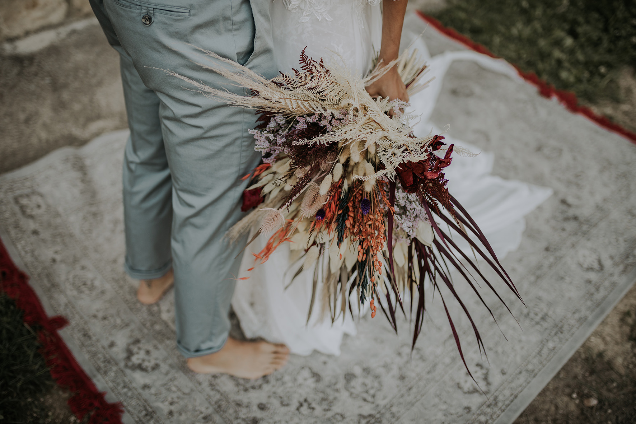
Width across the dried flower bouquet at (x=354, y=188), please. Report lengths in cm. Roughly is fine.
44 centimeters.

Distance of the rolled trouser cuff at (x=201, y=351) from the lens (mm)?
1143 millimeters.

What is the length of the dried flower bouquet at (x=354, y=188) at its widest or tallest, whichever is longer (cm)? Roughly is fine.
73 centimeters.

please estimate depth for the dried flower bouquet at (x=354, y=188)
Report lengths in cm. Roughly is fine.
87 centimeters.

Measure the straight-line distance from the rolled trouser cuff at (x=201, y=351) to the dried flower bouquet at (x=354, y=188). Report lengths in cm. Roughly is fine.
58 centimeters.

